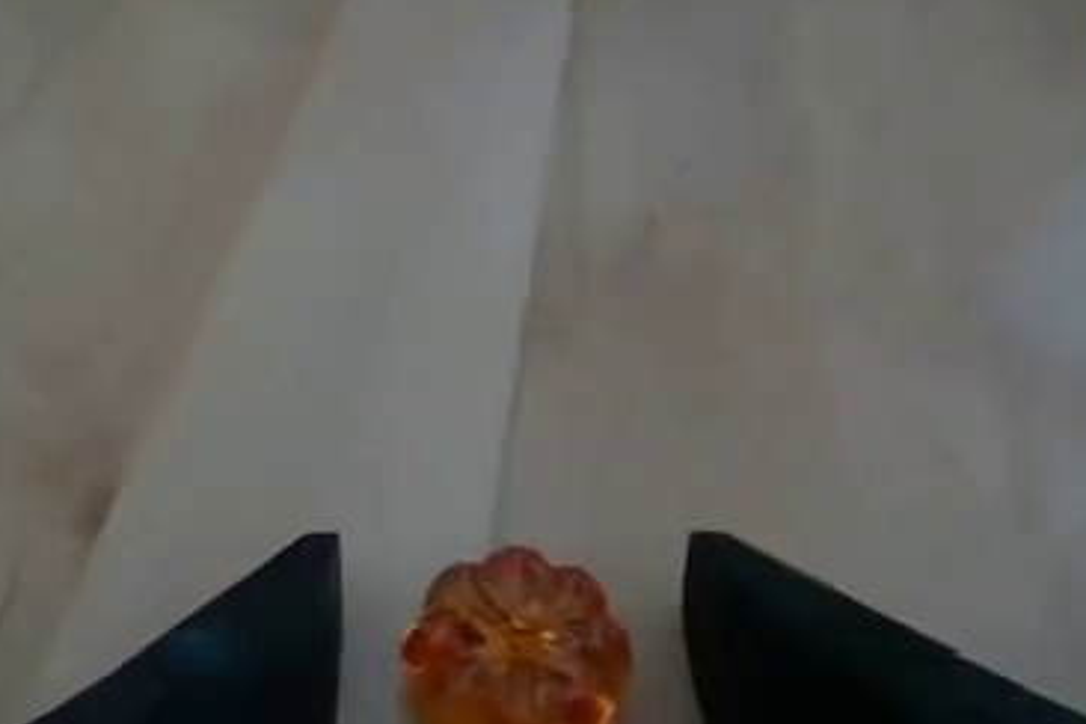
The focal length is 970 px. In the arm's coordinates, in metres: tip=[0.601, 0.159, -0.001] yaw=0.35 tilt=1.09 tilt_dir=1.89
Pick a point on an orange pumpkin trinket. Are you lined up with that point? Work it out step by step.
Orange pumpkin trinket: pixel (514, 663)
Going straight down, the gripper lands at: (504, 574)
Offset right in the picture ~ 0.000 m
Offset up in the picture ~ -0.015 m
Picture right, in the arm's axes = (cos(yaw), sin(yaw)) = (cos(0.35), sin(0.35)) = (0.939, 0.343)
Picture up, in the arm's axes = (-sin(yaw), cos(yaw)) = (-0.343, 0.939)
Move = offset right * picture right + offset up * picture up = 0.000 * (0.939, 0.343) + (-0.015) * (-0.343, 0.939) = (0.005, -0.014) m
New position = tip + move = (0.601, 0.159) + (0.005, -0.014) = (0.606, 0.145) m
Length of the move = sqrt(0.005**2 + (-0.014)**2) = 0.015 m
Lined up (within 0.02 m)? 0.015 < 0.02, so yes
